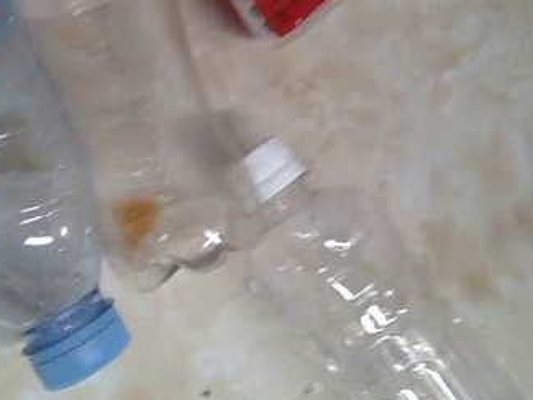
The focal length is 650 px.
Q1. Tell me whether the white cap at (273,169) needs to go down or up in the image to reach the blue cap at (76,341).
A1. Down

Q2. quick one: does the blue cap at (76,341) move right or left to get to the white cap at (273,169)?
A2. Right

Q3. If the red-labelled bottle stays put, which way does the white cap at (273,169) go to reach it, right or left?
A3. Left

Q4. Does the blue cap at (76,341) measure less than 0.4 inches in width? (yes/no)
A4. No

